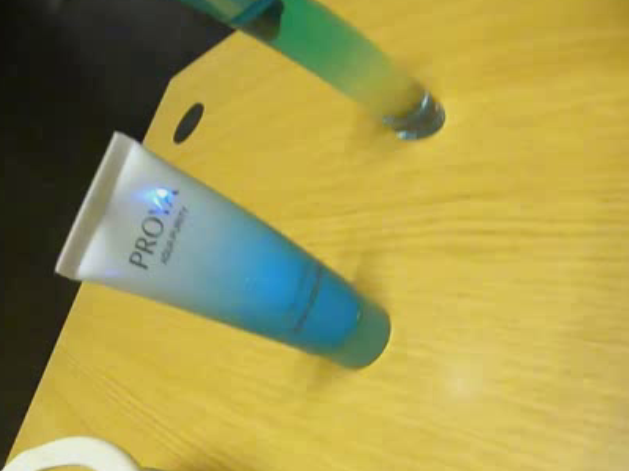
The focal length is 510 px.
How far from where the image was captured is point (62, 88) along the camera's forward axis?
543 millimetres

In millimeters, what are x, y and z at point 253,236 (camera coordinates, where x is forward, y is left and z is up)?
(162, 20, -1)

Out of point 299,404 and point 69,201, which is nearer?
point 299,404

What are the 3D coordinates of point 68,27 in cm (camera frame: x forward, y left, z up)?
(55.7, 27.6, 33.1)

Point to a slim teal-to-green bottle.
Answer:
[301,33]

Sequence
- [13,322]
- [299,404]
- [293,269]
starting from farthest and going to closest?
[13,322], [299,404], [293,269]

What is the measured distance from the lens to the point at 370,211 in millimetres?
279

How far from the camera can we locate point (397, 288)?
238 millimetres

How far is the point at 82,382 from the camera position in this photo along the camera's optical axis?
414 mm

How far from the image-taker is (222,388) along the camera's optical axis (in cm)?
28.0

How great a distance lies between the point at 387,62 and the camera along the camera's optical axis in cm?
24.5

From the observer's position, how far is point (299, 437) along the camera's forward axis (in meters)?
0.22

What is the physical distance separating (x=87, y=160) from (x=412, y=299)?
0.47m

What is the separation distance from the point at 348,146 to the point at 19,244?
0.39m

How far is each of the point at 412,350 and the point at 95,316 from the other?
379mm

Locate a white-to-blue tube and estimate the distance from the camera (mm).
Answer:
(214,270), 151 mm

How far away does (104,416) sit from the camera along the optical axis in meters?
0.35

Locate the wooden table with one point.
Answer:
(538,294)

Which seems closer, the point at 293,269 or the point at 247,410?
the point at 293,269

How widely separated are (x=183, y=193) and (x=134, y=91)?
0.54m
